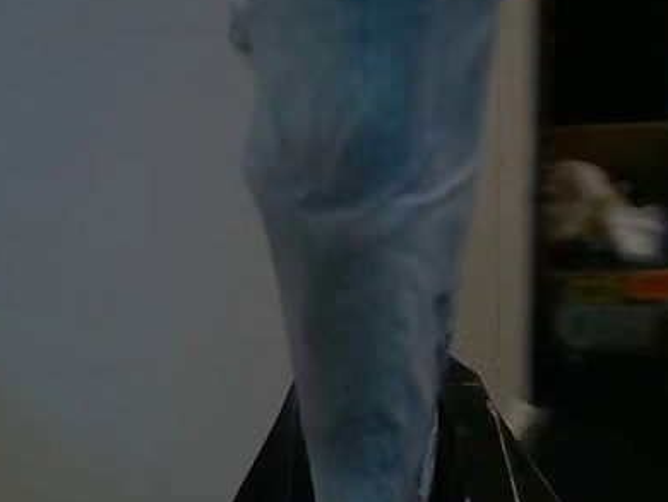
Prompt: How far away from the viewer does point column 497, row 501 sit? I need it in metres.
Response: 0.069 metres

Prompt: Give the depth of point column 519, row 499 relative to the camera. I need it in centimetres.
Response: 7.0 centimetres

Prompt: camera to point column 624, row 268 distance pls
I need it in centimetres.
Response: 99.6 centimetres

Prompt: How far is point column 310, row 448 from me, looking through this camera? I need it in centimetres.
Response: 6.4 centimetres

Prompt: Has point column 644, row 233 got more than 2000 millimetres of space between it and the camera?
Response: no

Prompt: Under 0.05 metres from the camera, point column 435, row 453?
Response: no

